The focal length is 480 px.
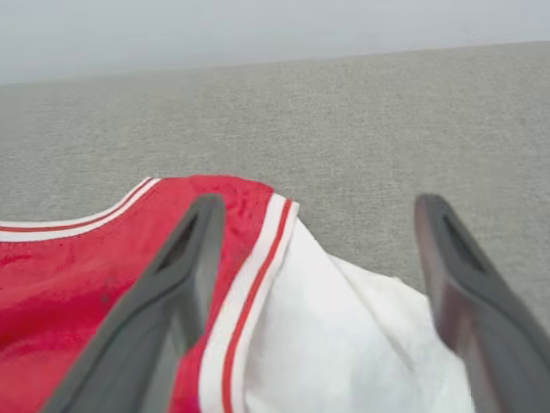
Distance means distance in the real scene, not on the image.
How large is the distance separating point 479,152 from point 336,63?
17.6 centimetres

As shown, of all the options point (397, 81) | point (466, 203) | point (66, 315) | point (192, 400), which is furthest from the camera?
point (397, 81)

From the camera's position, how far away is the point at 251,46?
600 millimetres

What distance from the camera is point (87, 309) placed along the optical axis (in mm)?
218

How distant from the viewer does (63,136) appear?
37.1 cm

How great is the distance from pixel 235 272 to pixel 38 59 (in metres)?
0.559

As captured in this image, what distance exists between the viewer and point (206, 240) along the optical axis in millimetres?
96

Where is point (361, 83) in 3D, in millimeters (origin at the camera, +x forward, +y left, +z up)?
(378, -71, 100)

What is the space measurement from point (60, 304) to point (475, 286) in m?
0.190

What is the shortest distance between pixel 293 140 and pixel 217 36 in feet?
1.080

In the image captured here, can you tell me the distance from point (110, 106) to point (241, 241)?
0.756 ft

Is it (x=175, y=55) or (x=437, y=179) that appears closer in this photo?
(x=437, y=179)

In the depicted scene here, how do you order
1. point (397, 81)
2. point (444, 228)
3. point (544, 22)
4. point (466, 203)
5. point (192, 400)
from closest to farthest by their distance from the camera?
point (444, 228) < point (192, 400) < point (466, 203) < point (397, 81) < point (544, 22)

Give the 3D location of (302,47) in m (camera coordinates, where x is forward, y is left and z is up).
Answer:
(0.596, -0.035, 0.203)

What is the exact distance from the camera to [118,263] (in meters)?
0.228

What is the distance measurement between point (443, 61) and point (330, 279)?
268mm

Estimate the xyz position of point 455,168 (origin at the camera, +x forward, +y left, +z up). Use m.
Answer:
(0.284, -0.111, 0.023)

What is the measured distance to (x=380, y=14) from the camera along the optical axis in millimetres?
556

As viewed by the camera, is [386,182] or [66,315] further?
[386,182]

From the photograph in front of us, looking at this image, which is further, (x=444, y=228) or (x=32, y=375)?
(x=32, y=375)

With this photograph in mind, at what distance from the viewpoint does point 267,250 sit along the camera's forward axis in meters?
0.232

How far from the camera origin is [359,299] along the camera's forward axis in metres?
0.215

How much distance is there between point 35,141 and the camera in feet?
1.217
